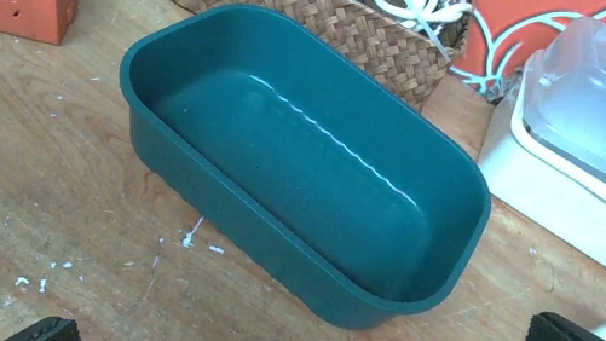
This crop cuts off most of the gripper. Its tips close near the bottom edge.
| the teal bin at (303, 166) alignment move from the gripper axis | left by 0.1 inches and down by 3.4 inches |
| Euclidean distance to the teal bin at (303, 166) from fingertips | 10.7 inches |
